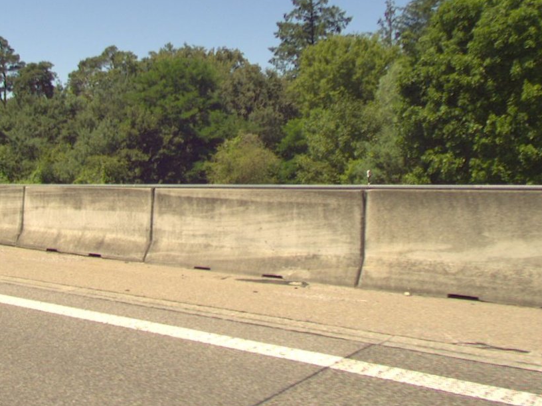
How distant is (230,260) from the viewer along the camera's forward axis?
9349 millimetres

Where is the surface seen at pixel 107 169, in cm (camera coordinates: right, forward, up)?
(-1105, 4361, 216)

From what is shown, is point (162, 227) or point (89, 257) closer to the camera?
point (162, 227)

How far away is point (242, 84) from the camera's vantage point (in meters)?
62.2

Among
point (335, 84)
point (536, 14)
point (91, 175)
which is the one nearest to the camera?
point (536, 14)

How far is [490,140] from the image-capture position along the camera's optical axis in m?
29.1

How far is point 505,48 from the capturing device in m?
28.5

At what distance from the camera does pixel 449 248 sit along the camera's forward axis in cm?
789

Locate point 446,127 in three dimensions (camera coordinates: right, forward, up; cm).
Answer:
(722, 3004, 313)

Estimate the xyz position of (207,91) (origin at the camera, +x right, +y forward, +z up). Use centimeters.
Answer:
(-510, 5273, 868)

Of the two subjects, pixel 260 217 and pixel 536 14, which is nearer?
pixel 260 217

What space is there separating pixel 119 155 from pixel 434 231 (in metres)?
39.3

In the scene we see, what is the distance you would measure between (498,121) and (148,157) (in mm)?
25664

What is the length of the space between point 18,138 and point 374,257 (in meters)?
46.5

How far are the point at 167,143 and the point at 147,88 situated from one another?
6.43 meters

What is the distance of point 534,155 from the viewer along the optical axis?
93.0 ft

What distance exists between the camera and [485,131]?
96.1 ft

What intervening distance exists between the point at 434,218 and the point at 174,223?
383cm

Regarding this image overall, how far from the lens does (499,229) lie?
770 cm

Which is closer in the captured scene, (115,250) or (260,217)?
(260,217)

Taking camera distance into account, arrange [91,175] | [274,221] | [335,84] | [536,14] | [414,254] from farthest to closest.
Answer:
[335,84], [91,175], [536,14], [274,221], [414,254]

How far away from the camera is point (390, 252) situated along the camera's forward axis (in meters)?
8.19

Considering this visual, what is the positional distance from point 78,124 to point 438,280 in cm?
4923
